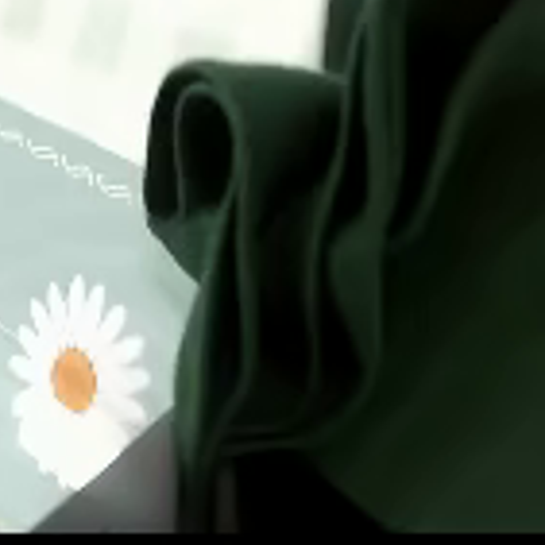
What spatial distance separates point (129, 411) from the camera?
0.502 m

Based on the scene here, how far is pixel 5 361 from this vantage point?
22.45 inches

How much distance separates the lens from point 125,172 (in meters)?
0.506

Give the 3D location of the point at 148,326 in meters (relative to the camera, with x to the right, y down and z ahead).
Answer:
(-0.069, 0.030, 0.493)

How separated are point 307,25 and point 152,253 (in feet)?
0.494

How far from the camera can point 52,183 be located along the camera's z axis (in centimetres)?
54.4

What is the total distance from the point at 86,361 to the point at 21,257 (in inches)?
3.56

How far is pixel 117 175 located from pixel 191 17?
0.328 feet

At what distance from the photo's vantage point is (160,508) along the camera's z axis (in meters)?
0.142

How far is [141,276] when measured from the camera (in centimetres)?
49.7

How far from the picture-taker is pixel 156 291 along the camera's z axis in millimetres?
489

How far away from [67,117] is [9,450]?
219 millimetres

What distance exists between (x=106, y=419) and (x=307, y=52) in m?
0.238

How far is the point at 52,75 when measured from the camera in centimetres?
54.6

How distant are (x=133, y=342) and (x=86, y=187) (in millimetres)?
100

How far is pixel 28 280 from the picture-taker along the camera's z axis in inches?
21.94

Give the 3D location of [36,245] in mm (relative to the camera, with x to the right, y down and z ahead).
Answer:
(-150, -17, 553)

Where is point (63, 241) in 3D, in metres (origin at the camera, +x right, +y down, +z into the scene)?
(-0.129, -0.019, 0.538)
